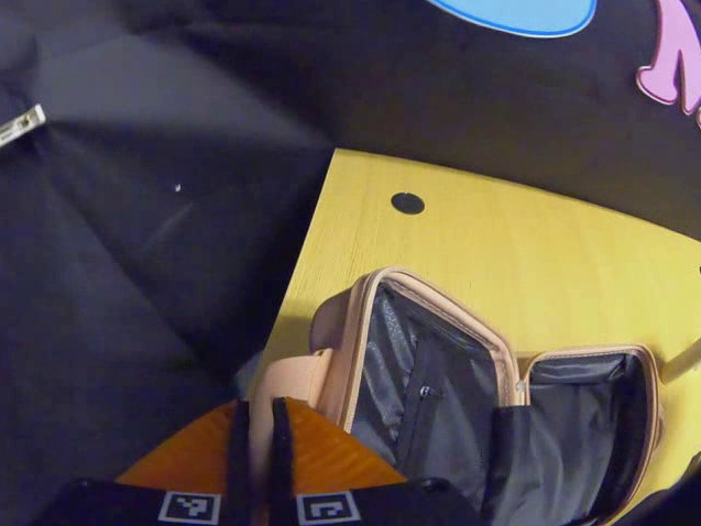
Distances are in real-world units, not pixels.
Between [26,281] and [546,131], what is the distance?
2.626 feet

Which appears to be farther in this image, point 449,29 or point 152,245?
point 152,245

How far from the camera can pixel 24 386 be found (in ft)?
1.107

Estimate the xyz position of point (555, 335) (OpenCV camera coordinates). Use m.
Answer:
(0.284, 0.111, 0.415)

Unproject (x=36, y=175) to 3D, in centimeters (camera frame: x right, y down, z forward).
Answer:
(-42.2, -13.5, 33.3)

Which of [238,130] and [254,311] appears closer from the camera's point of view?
[238,130]

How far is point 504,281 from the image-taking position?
46.5cm

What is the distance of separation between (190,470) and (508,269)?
1.601ft

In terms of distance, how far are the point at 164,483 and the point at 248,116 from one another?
60.0 cm

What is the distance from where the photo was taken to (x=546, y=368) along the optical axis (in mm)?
335

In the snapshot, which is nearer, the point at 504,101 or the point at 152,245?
the point at 504,101

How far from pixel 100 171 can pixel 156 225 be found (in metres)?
0.157

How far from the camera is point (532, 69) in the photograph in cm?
36.8

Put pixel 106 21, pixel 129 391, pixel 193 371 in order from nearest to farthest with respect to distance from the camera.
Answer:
pixel 106 21, pixel 129 391, pixel 193 371

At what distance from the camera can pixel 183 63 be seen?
0.424 meters

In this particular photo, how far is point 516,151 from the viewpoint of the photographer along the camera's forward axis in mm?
505

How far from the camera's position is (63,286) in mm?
390

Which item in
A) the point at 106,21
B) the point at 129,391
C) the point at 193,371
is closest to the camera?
the point at 106,21

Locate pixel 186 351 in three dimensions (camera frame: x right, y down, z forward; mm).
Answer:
(-325, 212, 654)

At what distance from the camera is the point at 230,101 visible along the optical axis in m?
0.507

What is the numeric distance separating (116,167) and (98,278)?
0.202m

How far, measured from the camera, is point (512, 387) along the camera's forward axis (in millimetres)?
279

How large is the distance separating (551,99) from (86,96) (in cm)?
68.0
